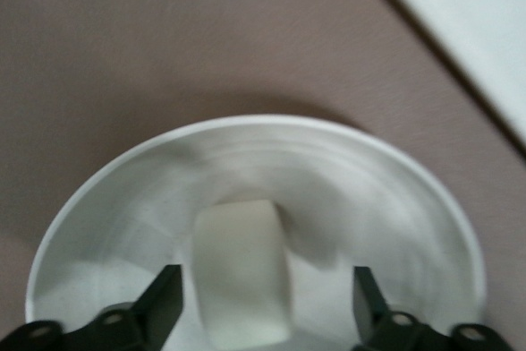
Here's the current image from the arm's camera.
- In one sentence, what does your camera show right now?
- A pale, block-shaped object sits in a round white dish between two dark gripper fingers.
- how far to strafe and how far to raise or lower to aim at the cream-white plate seen at x=108, y=188
- 2.6 inches left and 2.0 inches up.
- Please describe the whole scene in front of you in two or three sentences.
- I'm looking at a round white dish on a brownish surface, with a smooth, off-white block with rounded edges inside it. My two dark gripper fingers reach in from the bottom of the view, one on each side of the block. A pale whitish area with a dark edge is visible in the top right corner, and the image is somewhat blurry.
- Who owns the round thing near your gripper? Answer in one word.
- Unknown
- How far must the end effector travel sideways and vertically to aim directly at the point seen at x=242, y=274?
- That's 0.3 inches left and 0.7 inches up.
